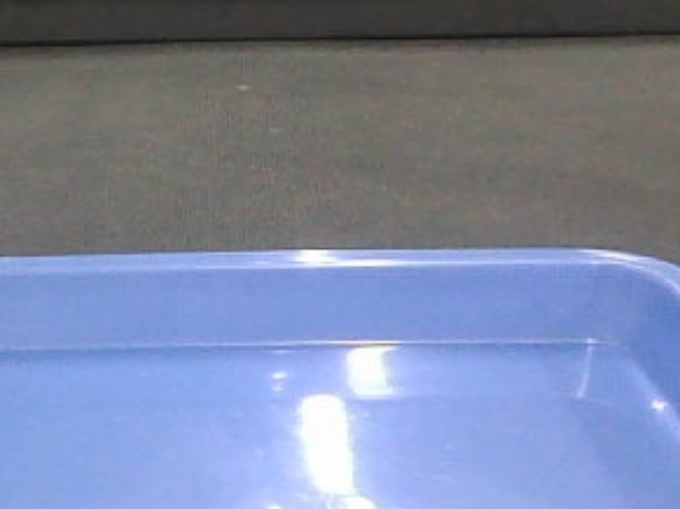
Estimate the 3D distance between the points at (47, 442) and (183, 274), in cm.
9.3
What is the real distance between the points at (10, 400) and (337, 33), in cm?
67.4
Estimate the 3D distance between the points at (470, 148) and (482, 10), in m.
0.348
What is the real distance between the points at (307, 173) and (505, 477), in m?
0.331
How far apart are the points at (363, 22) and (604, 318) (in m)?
0.615
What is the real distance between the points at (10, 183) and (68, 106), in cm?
17.5
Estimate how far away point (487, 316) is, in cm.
42.9
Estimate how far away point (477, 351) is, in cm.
42.6
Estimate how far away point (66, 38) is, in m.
0.996
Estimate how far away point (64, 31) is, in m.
0.996
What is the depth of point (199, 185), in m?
0.628
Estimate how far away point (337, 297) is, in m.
0.430
